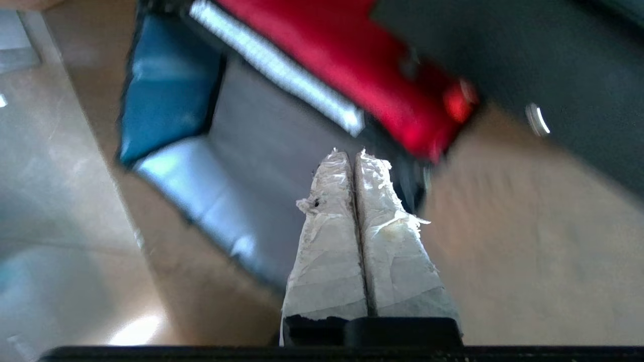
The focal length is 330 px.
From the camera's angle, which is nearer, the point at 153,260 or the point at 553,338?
the point at 553,338

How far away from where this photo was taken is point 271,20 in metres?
0.251

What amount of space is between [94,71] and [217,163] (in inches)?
12.08

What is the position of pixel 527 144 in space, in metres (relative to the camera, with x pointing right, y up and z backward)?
(0.202, 0.040, -0.317)

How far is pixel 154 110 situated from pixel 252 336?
1.511 feet

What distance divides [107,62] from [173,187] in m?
0.315

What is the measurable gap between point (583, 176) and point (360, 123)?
0.234m

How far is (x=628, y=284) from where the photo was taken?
321 millimetres

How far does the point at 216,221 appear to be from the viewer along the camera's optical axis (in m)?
0.368

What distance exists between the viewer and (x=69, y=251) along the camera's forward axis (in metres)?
0.798

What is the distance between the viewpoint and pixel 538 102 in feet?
0.601

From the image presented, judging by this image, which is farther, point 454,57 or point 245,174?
point 245,174

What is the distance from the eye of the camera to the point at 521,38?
176 mm

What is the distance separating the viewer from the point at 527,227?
0.343 m

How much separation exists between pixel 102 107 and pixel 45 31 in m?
0.155

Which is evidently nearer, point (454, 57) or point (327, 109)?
point (454, 57)

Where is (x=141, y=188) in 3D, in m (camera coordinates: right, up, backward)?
(-0.342, -0.007, -0.609)

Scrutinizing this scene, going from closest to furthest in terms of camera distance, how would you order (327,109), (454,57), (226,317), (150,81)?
(454,57) → (327,109) → (150,81) → (226,317)

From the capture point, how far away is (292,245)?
414 mm

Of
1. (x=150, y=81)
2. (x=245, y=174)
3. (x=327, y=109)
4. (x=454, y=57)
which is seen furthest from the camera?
(x=245, y=174)

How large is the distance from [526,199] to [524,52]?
206 mm

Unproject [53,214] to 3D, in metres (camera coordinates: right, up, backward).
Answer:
(-0.642, -0.070, -0.765)

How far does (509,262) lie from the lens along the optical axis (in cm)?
36.4
